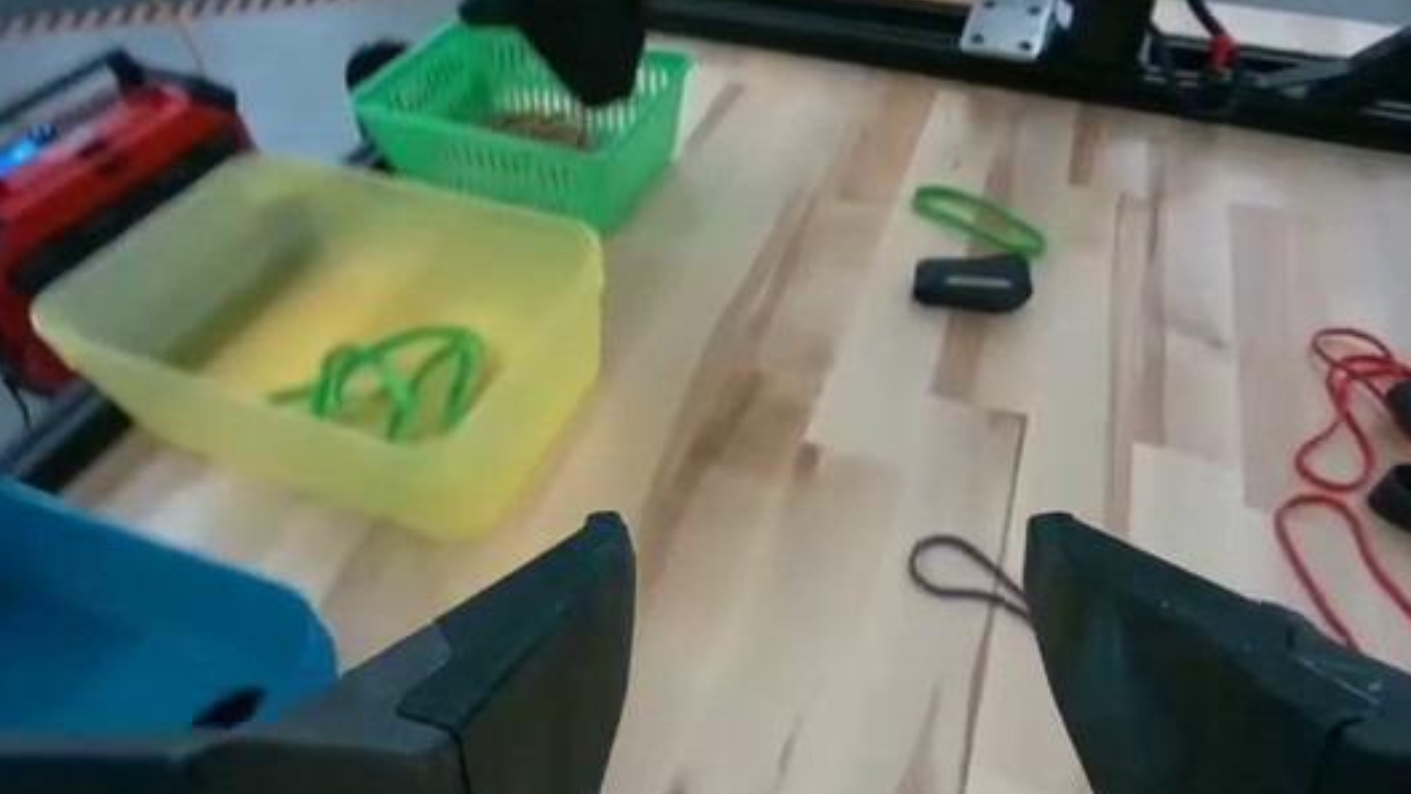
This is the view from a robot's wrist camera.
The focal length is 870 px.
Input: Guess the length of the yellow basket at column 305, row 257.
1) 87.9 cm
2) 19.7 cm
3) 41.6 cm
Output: 2
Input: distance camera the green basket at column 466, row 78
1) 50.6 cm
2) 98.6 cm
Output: 1
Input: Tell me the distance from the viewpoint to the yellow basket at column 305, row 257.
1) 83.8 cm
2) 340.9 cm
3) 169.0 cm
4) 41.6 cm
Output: 4
